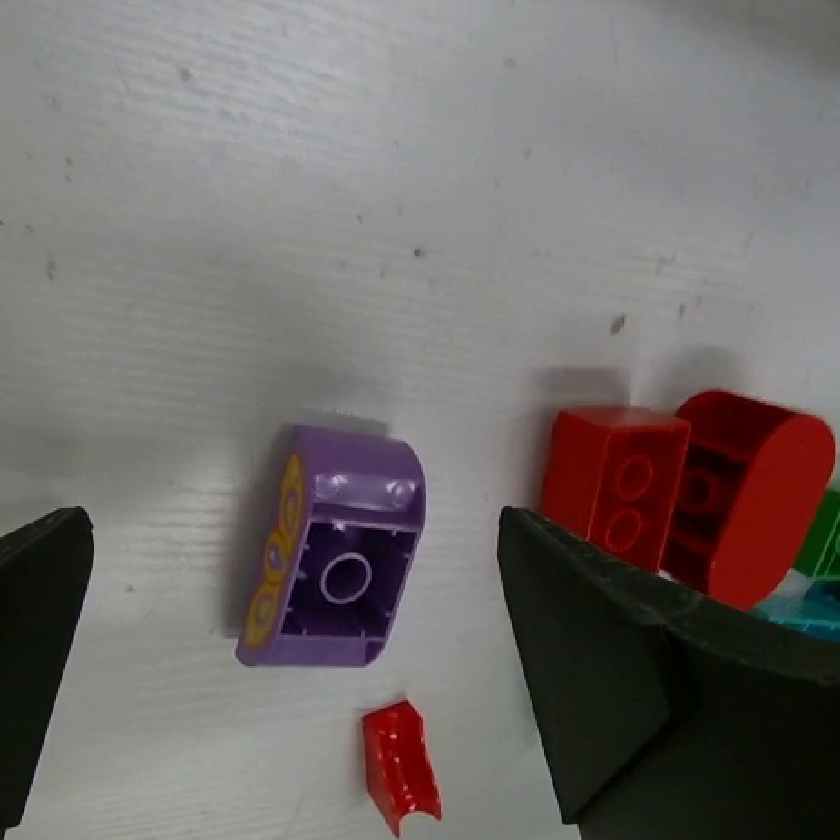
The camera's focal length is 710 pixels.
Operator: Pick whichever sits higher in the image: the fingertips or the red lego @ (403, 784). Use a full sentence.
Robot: In the image, the fingertips appear higher than the red lego @ (403, 784).
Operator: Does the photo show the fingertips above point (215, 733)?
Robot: Yes.
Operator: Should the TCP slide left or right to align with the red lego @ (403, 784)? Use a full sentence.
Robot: Relative to the end effector, the red lego @ (403, 784) falls on the right.
